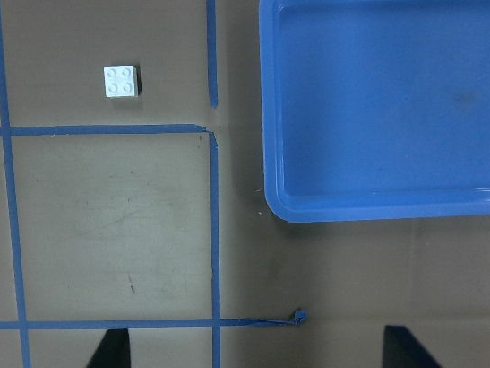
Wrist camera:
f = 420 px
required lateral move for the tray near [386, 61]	Right.
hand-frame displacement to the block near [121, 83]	Left by 13.2 cm, up by 13.2 cm and forward by 31.9 cm.
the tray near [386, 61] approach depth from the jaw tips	33.0 cm.
